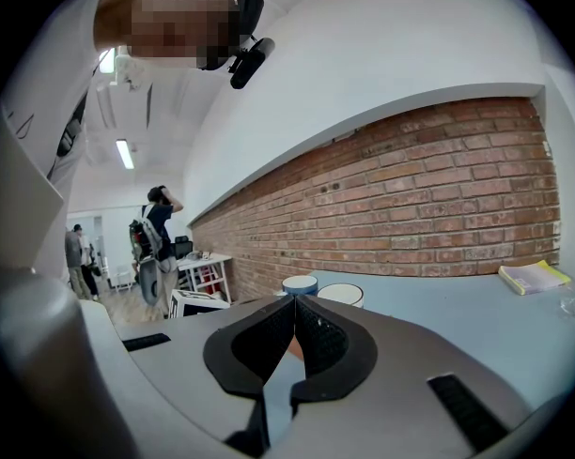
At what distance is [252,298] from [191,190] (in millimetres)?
2482

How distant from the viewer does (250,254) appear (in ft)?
4.26

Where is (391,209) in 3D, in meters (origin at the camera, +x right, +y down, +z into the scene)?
(0.416, -0.078, 0.488)

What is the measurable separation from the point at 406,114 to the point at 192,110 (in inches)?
111.02

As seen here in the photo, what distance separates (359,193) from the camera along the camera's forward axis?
0.57 metres

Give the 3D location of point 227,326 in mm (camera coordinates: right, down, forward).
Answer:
(-32, 51, 64)

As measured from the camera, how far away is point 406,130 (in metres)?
0.38

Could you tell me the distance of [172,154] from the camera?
2.63 m

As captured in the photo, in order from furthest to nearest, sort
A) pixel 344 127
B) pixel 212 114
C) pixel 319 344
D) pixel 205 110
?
pixel 205 110
pixel 212 114
pixel 344 127
pixel 319 344

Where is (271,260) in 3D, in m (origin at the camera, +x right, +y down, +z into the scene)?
(-0.127, 0.239, 1.079)

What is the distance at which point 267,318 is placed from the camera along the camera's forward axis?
76mm

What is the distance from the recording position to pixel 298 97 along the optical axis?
56.4cm

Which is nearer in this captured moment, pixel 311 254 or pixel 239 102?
pixel 311 254

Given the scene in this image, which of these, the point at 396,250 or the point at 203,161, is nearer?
the point at 396,250

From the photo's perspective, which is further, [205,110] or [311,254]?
[205,110]

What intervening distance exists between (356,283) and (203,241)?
2875mm

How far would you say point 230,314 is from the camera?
7.7 cm

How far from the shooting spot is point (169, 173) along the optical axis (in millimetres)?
3184

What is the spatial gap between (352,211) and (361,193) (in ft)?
0.29

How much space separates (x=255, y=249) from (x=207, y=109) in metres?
2.42

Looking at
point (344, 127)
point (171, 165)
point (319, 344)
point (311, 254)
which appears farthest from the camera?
point (171, 165)

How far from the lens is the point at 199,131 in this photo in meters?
2.04

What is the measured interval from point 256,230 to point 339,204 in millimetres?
737
